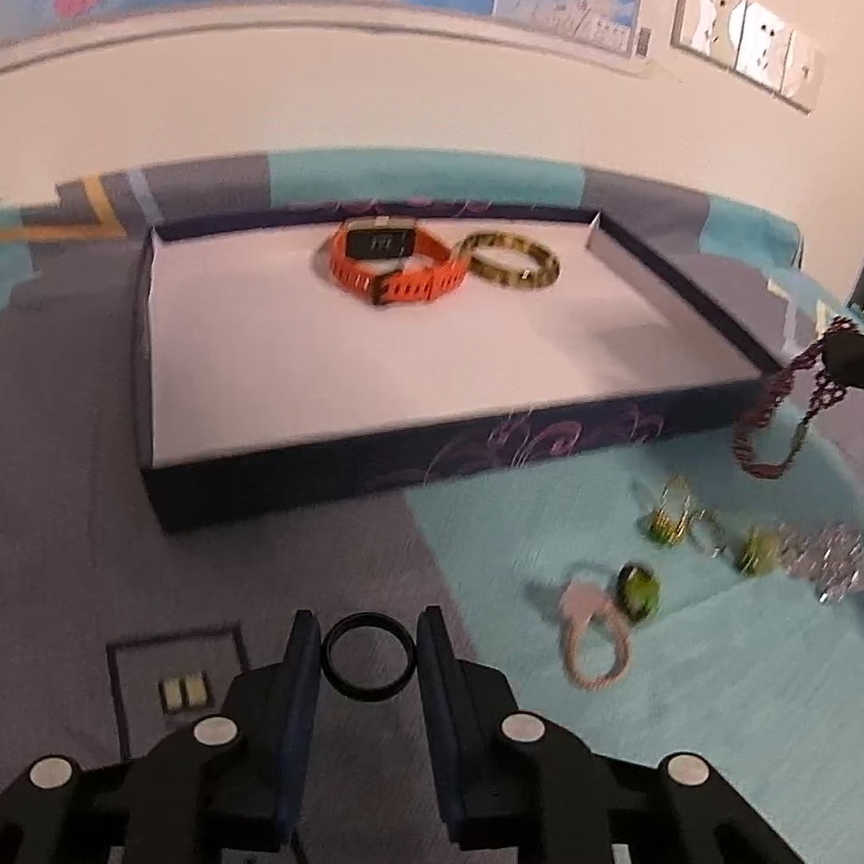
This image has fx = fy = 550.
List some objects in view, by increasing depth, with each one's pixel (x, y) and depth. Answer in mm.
- pink hair tie: [580, 602], 161 mm
- white box: [271, 384], 213 mm
- orange smartwatch: [367, 256], 285 mm
- brown beaded bracelet: [547, 272], 286 mm

